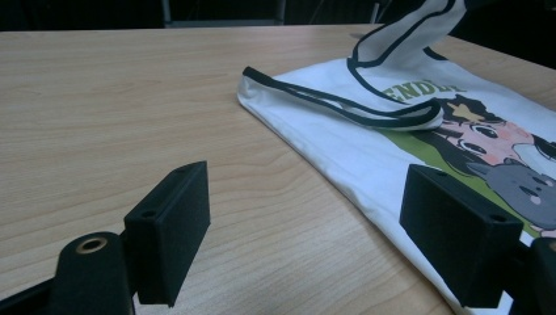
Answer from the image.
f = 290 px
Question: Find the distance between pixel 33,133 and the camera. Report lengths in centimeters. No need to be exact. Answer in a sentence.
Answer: The estimated depth of pixel 33,133 from the camera is 20 centimeters.

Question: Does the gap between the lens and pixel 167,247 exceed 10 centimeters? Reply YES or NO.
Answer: NO

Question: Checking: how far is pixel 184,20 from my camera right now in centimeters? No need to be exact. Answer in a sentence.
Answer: The distance between the camera and pixel 184,20 comes out to 181 centimeters.

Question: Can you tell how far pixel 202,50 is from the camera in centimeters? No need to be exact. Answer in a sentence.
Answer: Pixel 202,50 appears at a camera distance of 38 centimeters.

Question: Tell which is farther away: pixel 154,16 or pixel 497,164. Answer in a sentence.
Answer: Depth comparison of pixel 154,16 and pixel 497,164: the farther is pixel 154,16.

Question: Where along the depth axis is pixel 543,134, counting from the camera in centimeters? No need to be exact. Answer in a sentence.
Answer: The camera sees pixel 543,134 at a depth of 28 centimeters.

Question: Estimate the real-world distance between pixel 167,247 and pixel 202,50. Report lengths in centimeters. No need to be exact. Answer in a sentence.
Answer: Measured in 3D, the distance from pixel 167,247 to pixel 202,50 is 36 centimeters.

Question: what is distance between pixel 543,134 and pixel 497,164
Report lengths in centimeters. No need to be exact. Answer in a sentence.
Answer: Measured point to point, pixel 543,134 and pixel 497,164 are 10 centimeters apart.

